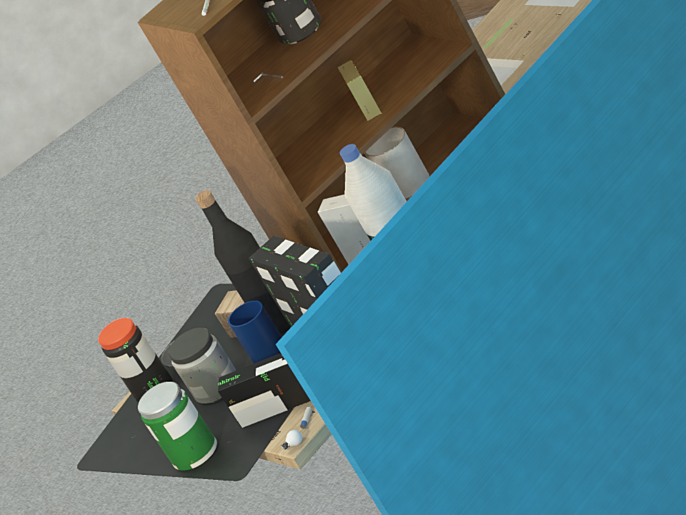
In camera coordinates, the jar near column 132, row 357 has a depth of four hundred twenty-one centimetres.
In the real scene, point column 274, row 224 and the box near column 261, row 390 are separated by thirty-eight centimetres, point to point.
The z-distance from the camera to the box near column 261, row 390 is four hundred three centimetres.
